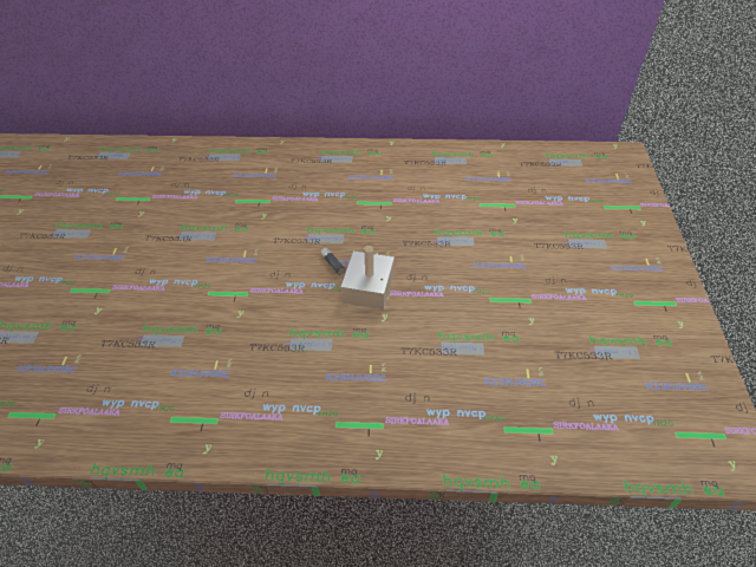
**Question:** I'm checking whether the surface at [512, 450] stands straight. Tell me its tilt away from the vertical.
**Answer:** around 90°

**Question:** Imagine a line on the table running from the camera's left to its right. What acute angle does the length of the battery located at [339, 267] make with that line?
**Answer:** around 56°

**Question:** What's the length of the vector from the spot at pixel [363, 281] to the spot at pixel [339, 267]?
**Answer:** around 6.4 cm

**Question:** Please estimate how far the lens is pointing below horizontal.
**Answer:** around 49°

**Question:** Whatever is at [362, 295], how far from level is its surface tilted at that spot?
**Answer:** around 89°

